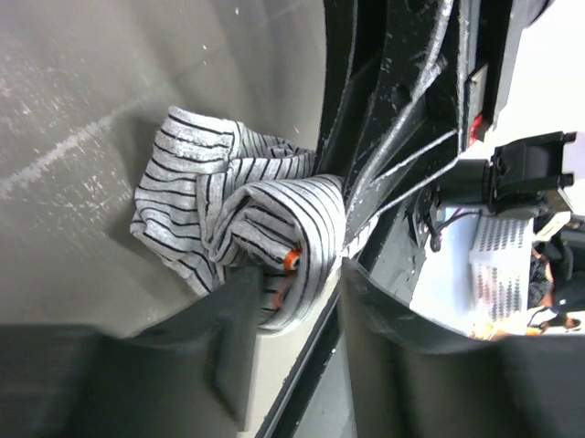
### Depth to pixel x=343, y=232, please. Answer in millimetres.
Maybe 153 millimetres.

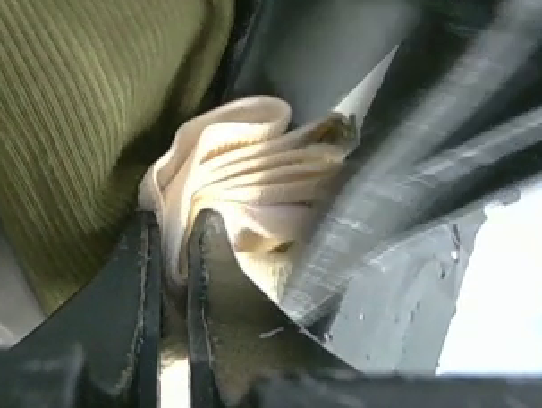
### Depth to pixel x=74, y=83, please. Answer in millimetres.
Maybe 114 millimetres.

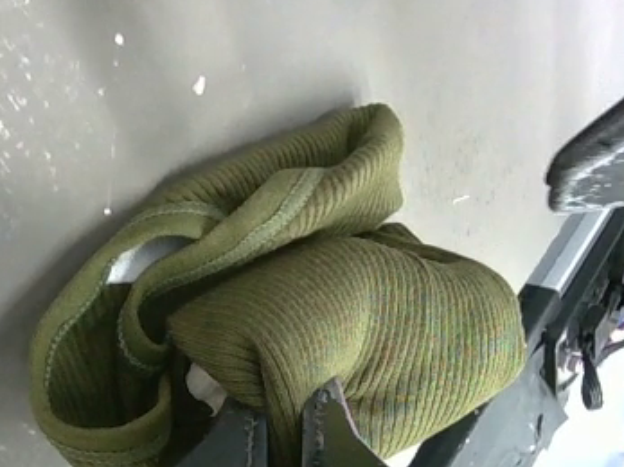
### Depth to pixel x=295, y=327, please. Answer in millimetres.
Maybe 122 millimetres.

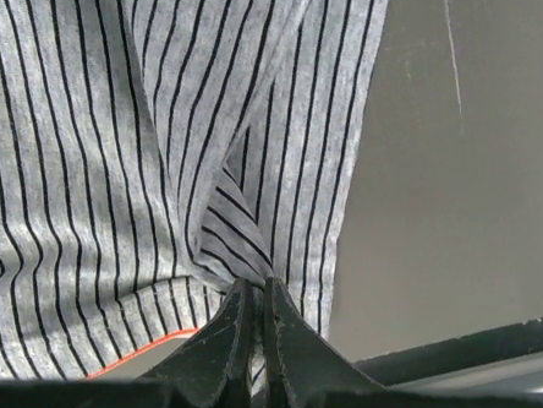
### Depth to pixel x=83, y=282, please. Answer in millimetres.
Maybe 167 millimetres.

